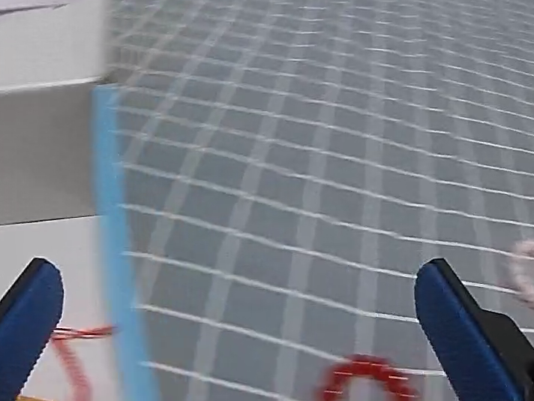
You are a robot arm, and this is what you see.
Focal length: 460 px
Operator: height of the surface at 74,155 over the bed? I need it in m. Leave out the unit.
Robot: 0.064
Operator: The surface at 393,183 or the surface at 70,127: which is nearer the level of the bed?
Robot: surface at 393,183
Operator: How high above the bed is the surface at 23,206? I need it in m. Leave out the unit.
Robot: 0.020
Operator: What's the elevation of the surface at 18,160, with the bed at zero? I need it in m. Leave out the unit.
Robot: 0.065
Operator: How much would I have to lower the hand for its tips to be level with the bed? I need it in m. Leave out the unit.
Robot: 0.155
